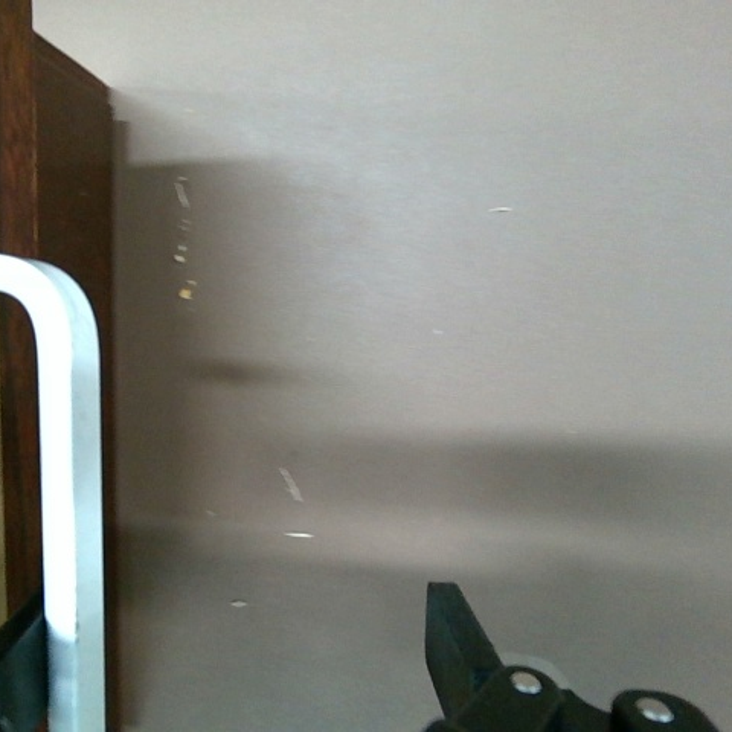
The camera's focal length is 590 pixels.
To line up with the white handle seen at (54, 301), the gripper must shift left.
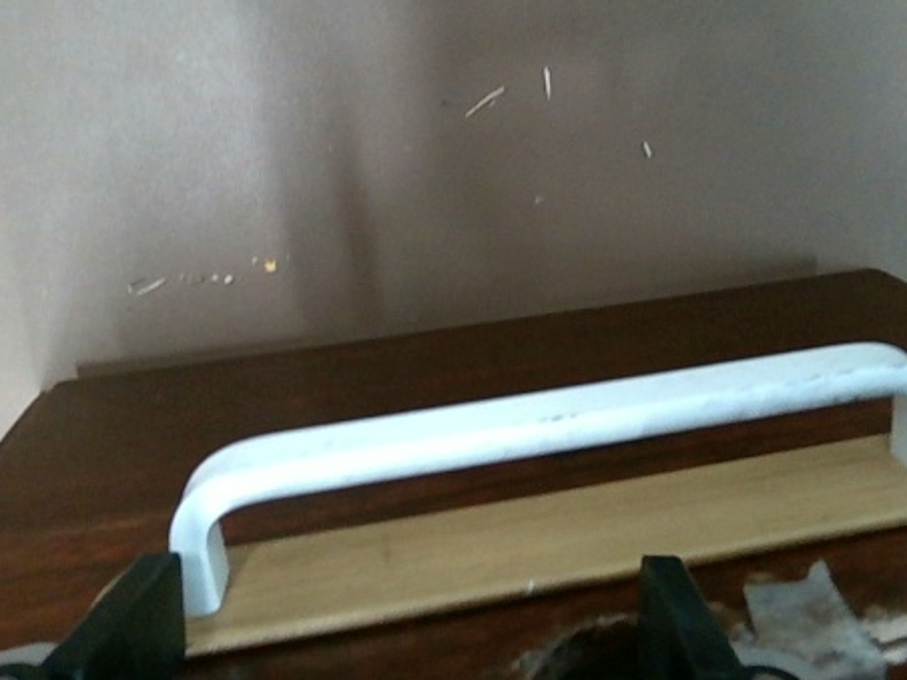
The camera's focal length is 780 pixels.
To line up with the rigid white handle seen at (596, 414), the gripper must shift right.
